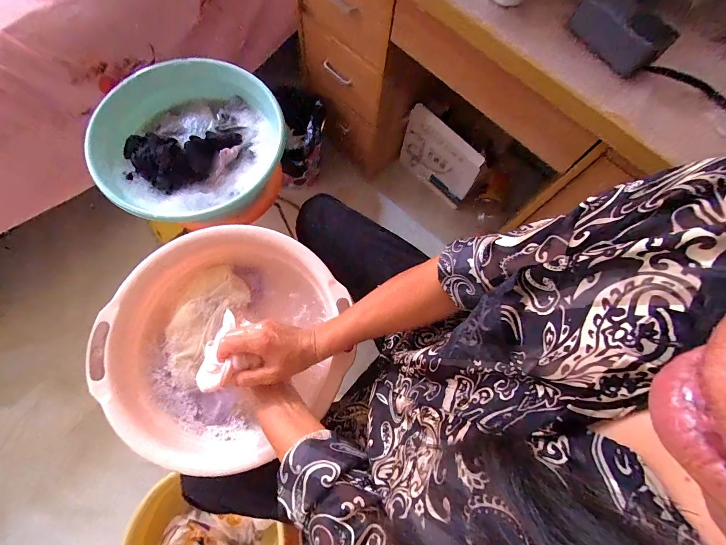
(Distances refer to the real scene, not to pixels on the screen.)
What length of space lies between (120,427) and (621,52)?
90.9cm

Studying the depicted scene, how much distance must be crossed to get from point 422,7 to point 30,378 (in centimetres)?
145.3

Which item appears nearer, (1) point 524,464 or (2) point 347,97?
(1) point 524,464

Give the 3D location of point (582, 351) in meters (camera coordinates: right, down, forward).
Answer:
(0.141, 0.050, 0.212)

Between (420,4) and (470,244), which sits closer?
(470,244)

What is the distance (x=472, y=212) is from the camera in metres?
1.26

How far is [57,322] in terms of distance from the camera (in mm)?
1062

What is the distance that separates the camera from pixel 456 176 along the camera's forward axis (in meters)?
1.15

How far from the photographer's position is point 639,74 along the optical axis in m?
0.51

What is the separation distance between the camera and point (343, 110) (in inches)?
43.11

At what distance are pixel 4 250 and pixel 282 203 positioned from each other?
0.83m

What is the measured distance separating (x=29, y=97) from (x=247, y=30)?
0.54 m

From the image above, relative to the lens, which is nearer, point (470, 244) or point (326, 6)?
point (470, 244)

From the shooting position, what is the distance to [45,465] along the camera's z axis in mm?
964

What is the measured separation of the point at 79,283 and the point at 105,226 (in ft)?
0.68

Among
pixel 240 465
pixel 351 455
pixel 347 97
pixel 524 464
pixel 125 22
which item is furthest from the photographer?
pixel 347 97

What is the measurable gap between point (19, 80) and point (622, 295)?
3.659 ft

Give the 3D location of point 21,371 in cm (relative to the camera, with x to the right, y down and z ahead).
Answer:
(-105.6, 30.6, 102.0)

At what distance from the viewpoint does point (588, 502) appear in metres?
0.17

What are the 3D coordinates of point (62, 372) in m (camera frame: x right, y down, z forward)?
(-0.957, 0.318, 1.050)

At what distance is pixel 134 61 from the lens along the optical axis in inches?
32.37

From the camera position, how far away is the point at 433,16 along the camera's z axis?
0.55 m

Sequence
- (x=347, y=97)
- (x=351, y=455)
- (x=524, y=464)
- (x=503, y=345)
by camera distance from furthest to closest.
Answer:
(x=347, y=97) > (x=351, y=455) > (x=503, y=345) > (x=524, y=464)
